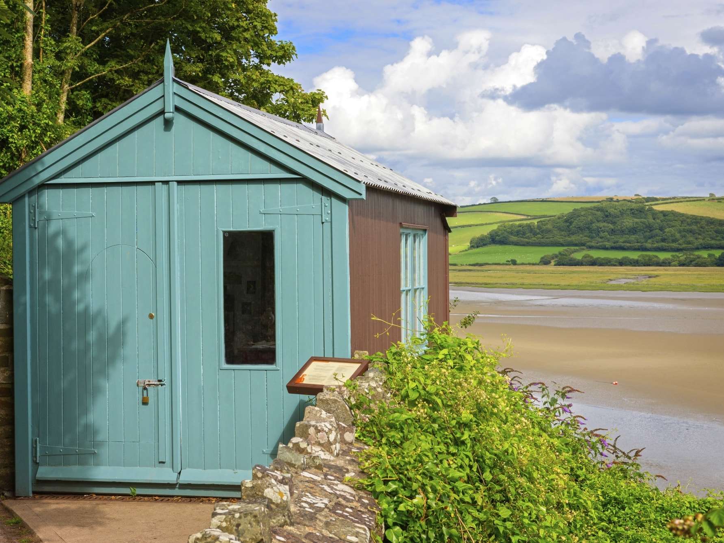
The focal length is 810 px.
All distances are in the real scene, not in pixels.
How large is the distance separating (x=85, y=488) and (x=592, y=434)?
5.97 meters

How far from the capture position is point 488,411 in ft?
22.8

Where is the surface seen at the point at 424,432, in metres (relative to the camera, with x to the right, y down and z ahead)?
(0.49, 1.26, 6.31)

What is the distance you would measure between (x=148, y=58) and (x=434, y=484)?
62.9 feet

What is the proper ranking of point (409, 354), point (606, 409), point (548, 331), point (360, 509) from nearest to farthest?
point (360, 509), point (409, 354), point (606, 409), point (548, 331)

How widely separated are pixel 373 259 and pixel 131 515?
139 inches

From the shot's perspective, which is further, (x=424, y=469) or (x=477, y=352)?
(x=477, y=352)

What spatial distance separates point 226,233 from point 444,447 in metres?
3.24

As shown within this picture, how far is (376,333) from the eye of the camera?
8858mm

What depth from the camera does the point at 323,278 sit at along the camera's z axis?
782cm

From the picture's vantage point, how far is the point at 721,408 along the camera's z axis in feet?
50.5

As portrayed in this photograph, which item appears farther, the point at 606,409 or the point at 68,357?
the point at 606,409

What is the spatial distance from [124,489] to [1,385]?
171 centimetres

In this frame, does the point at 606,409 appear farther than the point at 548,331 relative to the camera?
No

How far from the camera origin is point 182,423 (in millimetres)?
8067

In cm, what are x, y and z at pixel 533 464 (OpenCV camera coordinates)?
(155, 174, 724)

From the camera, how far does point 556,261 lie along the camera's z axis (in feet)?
248

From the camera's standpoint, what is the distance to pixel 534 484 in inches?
272

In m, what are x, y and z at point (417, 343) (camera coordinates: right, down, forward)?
(0.51, 0.67, 7.48)

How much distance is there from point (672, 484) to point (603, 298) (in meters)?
35.5

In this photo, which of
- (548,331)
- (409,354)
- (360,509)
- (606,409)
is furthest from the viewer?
(548,331)

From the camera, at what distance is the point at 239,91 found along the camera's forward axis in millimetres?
23447

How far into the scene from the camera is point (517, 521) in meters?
6.34
